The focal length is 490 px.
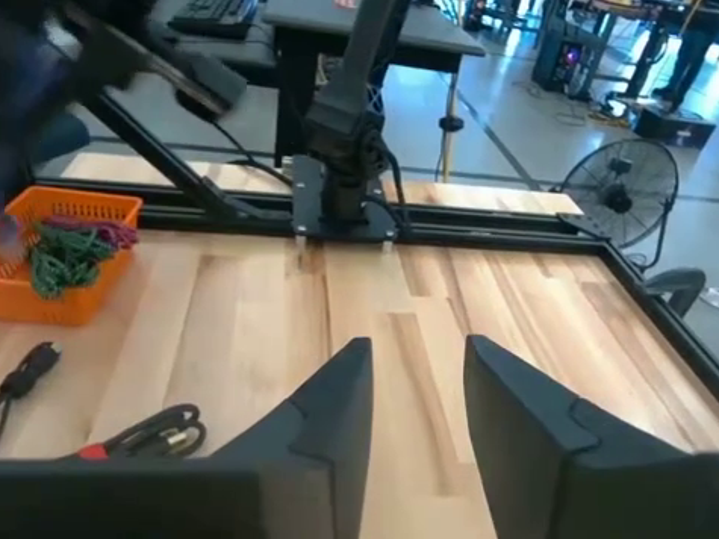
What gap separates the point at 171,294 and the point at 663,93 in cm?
471.8

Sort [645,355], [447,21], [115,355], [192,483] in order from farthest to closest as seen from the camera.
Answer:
[447,21] → [645,355] → [115,355] → [192,483]

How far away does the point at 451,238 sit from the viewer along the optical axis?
635 millimetres

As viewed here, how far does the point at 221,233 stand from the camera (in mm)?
590

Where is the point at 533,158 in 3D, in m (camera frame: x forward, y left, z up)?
(3.313, -1.193, 0.760)

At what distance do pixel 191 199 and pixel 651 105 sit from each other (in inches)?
169.98

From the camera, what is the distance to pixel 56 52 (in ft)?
0.848

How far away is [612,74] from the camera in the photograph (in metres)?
4.501

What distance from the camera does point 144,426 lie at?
1.130ft

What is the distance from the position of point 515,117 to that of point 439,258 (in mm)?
3800

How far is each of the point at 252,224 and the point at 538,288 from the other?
0.354 metres

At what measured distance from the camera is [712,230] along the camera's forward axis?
285.0 cm

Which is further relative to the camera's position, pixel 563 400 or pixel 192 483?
pixel 563 400

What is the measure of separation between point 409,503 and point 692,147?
15.247 ft

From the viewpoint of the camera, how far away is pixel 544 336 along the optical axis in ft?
1.711

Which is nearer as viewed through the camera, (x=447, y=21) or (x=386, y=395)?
(x=386, y=395)

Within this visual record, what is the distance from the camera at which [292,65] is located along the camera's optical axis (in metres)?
1.006

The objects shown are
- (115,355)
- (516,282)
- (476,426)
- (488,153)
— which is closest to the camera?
(476,426)

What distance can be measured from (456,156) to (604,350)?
2.777 m

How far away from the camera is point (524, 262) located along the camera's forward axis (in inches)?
24.95

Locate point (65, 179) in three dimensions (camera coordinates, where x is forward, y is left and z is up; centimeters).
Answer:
(59.1, 34.8, 10.7)

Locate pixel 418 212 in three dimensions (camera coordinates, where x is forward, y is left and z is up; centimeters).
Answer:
(66.5, -8.1, 7.7)

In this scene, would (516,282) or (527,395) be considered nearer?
(527,395)
